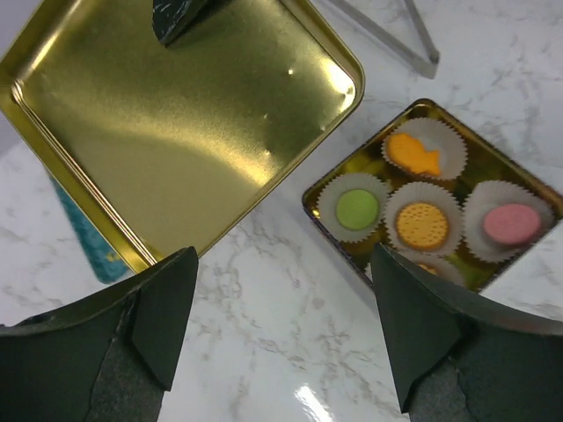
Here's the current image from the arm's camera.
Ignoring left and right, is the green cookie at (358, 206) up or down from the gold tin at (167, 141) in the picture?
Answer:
down
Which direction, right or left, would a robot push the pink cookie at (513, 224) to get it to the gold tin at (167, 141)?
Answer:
left
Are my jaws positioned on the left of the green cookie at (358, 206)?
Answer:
yes
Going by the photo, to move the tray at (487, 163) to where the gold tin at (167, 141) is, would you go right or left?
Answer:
left
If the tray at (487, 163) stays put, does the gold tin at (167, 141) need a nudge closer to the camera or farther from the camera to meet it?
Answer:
farther
